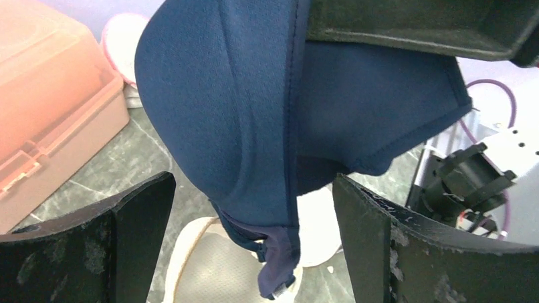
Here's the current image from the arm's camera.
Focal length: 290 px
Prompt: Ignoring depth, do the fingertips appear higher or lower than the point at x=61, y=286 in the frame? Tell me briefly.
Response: The fingertips are higher in the frame.

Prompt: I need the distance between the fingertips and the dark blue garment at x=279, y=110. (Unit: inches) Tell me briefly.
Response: Around 2.4 in to the dark blue garment.

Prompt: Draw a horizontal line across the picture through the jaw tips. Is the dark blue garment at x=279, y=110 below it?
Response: No.

